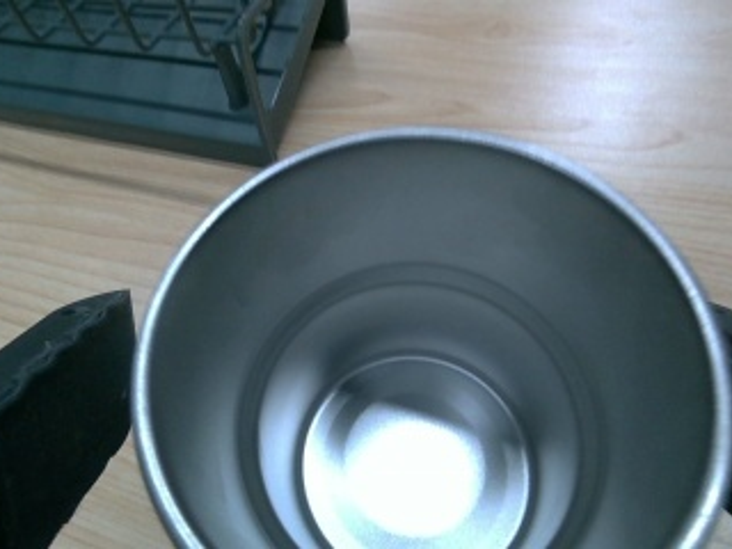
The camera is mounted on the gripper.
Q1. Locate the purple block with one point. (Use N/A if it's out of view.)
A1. N/A

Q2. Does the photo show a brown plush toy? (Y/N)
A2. N

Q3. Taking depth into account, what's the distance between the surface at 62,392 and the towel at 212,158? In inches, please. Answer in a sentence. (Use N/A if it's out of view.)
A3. N/A

